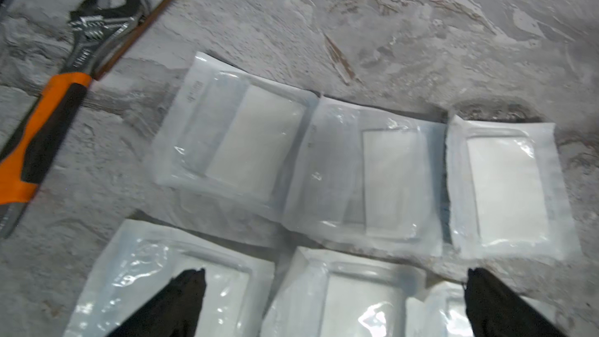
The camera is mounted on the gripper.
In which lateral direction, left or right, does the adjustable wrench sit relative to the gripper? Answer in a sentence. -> To grasp the adjustable wrench, the jaws have to slide left.
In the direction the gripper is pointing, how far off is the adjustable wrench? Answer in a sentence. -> The along-axis distance from the fingertips to the adjustable wrench works out to 6.9 in.
